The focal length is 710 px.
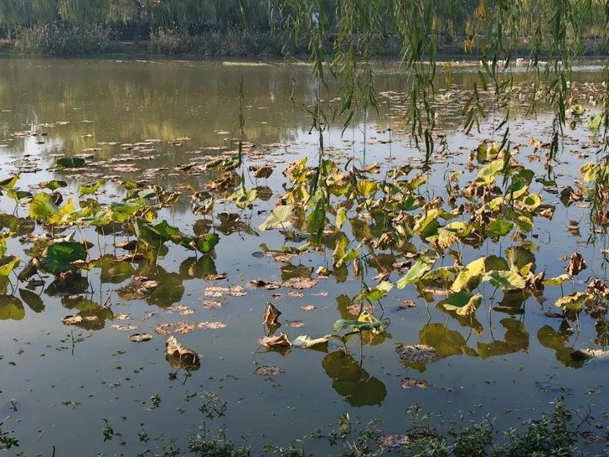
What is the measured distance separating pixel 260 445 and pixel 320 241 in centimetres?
80

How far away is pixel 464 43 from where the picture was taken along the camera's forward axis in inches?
81.7

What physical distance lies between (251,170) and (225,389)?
4.00m

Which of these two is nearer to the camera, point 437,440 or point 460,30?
point 460,30

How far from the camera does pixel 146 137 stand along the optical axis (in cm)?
918

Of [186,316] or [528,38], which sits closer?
[528,38]

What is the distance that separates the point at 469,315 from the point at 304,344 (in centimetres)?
90

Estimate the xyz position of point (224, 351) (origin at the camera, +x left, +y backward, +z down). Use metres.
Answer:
(0.36, -3.26, 0.56)

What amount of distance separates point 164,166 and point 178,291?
3562 mm

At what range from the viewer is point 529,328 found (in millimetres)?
3435

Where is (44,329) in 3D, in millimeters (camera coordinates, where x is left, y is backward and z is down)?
(1264, -3605, 494)

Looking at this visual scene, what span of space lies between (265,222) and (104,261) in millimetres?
1029

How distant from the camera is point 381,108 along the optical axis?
490 inches

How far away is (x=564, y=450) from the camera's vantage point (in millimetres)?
2422

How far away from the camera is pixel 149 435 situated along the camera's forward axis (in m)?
2.61

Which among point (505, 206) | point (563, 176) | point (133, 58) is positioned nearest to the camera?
point (505, 206)

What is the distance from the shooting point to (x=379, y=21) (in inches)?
70.8

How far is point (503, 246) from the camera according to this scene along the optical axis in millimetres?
4558

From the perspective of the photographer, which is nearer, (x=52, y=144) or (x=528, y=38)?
(x=528, y=38)

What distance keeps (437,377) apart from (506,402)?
32 centimetres

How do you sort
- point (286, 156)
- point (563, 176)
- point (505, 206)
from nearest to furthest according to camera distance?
point (505, 206) < point (563, 176) < point (286, 156)

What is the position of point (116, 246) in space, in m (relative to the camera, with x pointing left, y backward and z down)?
(1.19, -4.65, 0.11)

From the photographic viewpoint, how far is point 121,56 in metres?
28.4
